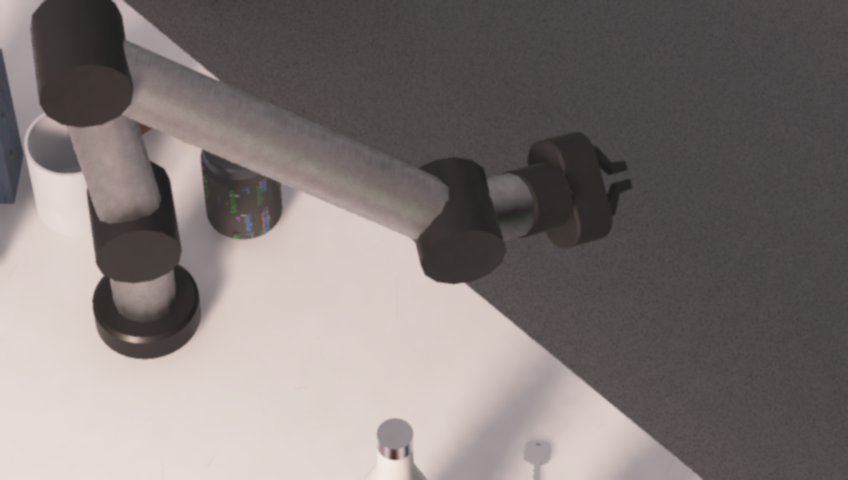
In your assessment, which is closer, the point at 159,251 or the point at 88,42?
the point at 88,42

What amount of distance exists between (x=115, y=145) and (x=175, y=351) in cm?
29.4

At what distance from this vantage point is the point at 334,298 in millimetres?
2248

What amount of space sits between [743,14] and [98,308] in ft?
4.990

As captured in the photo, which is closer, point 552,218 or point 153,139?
point 552,218

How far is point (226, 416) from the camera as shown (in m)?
2.165

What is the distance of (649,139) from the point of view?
10.793ft

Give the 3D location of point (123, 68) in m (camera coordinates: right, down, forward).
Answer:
(-0.246, -0.141, 1.897)

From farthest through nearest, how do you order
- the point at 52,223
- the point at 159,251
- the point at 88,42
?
1. the point at 52,223
2. the point at 159,251
3. the point at 88,42

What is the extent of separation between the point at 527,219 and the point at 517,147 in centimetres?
119.4

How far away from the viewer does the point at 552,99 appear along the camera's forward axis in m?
3.334

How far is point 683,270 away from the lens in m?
3.150

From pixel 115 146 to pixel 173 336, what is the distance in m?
0.268

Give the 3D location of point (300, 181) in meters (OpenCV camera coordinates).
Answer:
(-0.106, -0.050, 1.994)

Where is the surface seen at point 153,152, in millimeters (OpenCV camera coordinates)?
(-276, -89, 2358)

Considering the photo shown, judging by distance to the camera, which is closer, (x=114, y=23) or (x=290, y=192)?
(x=114, y=23)

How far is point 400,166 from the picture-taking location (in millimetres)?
2029

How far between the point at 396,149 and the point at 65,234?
1041 millimetres

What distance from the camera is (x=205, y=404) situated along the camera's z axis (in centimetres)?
217.3

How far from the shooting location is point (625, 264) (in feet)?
10.352

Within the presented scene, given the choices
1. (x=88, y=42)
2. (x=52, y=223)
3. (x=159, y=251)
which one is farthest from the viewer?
(x=52, y=223)

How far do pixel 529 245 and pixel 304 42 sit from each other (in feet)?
1.612

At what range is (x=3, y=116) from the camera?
224.6 cm
